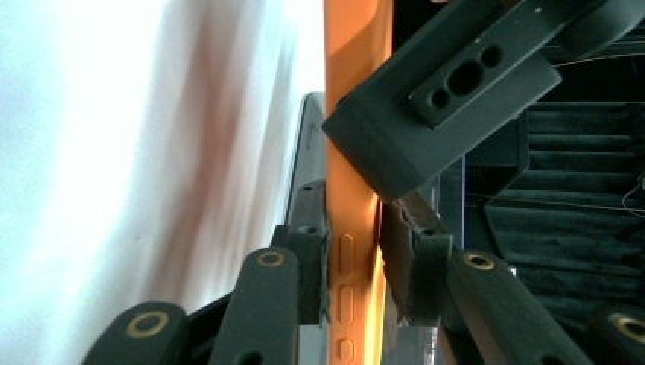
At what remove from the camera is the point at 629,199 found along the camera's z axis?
6.373 ft

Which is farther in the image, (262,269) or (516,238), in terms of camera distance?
(516,238)

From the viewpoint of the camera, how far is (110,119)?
0.082 meters

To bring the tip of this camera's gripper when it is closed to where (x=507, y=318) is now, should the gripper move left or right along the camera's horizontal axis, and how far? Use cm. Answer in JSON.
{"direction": "right", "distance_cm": 1.9}

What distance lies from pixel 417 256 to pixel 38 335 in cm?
8.1

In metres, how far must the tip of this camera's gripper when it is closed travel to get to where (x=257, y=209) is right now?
0.065

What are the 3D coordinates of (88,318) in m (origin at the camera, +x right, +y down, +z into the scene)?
(-0.056, 0.033, 0.079)

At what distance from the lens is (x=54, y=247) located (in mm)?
71

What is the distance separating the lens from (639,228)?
6.295 feet

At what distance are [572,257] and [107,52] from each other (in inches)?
97.70

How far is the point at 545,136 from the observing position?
6.744 feet

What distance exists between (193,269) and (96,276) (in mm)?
39

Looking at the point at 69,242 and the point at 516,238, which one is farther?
the point at 516,238

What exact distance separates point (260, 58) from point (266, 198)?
0.069 m

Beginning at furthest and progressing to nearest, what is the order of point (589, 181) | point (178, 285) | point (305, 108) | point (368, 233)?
1. point (589, 181)
2. point (305, 108)
3. point (178, 285)
4. point (368, 233)

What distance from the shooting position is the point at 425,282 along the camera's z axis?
0.072m

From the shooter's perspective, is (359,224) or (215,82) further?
(215,82)

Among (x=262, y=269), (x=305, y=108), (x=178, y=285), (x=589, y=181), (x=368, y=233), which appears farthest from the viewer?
(x=589, y=181)

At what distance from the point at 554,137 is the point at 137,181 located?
8.098 ft

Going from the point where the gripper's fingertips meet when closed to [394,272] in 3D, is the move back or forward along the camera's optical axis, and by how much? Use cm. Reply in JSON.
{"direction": "back", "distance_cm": 3.1}

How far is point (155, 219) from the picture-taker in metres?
0.098

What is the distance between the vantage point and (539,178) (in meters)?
2.038

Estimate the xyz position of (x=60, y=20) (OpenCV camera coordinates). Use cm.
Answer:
(-5.5, -3.4, 6.9)

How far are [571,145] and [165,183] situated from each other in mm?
2499

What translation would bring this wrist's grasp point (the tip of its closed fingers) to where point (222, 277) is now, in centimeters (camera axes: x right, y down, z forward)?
(-5.0, 3.3, 2.4)

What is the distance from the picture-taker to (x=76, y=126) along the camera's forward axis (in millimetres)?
74

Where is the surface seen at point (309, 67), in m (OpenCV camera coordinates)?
(-0.009, -0.080, 0.229)
